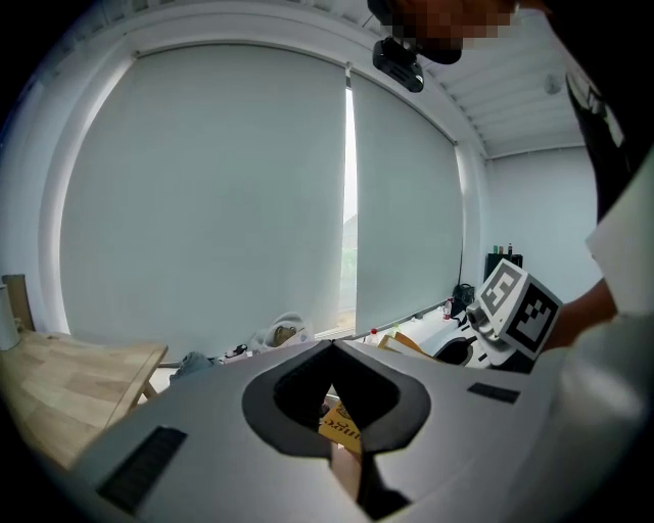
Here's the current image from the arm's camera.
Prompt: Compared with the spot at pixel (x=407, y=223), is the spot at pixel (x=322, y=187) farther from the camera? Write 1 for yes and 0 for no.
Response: 0

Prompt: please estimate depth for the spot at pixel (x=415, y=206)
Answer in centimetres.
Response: Approx. 108.6 centimetres

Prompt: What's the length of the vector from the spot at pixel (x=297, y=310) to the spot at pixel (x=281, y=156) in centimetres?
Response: Approx. 83.0 centimetres

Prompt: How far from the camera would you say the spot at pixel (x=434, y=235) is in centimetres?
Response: Approx. 124.8 centimetres

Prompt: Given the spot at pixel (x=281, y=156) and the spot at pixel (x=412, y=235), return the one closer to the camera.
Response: The spot at pixel (x=281, y=156)

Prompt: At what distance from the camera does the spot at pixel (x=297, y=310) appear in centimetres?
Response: Approx. 83.1 centimetres

